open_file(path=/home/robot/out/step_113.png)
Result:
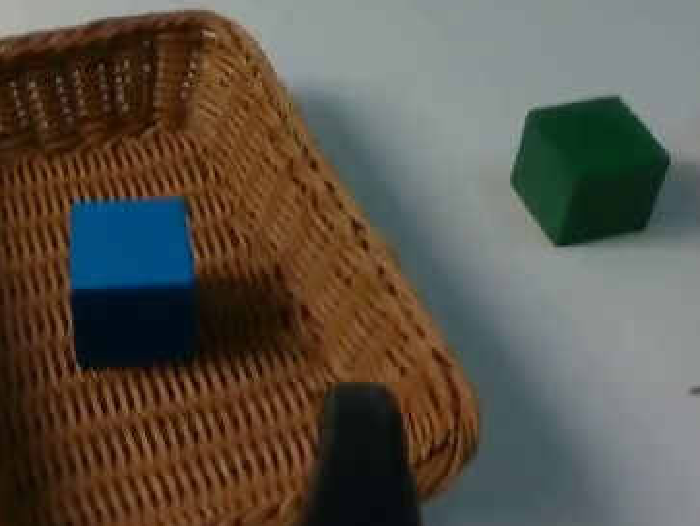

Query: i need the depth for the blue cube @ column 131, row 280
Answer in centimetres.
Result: Estimated at 47 cm.
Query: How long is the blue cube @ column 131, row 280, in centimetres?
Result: Around 7 cm long.
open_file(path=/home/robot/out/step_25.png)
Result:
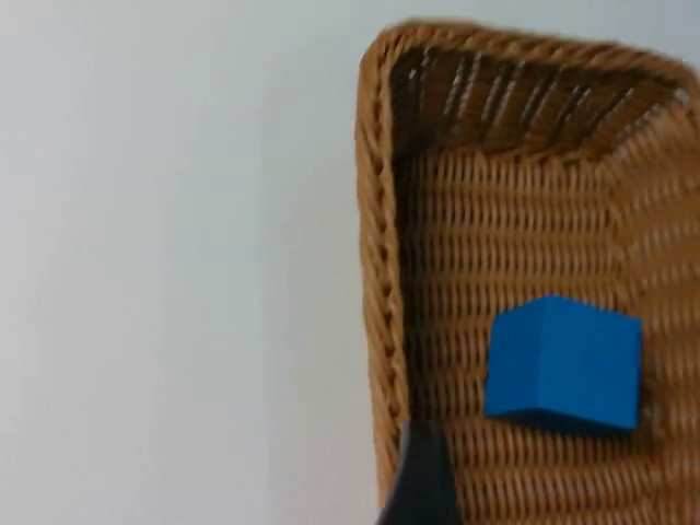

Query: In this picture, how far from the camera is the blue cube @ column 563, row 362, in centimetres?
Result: The depth is 30 cm.
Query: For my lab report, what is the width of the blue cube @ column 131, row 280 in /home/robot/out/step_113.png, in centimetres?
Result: Roughly 5 cm.
